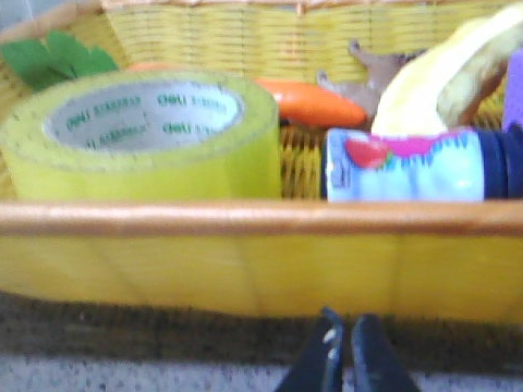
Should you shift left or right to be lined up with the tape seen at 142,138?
Left.
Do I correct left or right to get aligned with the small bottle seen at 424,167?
Right.
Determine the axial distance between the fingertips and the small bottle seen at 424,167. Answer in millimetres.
Approximately 101mm.
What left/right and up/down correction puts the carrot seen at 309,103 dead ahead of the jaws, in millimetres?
Left 15mm and up 19mm.
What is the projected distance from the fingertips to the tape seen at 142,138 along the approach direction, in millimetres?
Approximately 175mm.
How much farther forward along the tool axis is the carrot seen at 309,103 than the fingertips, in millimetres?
Approximately 213mm.
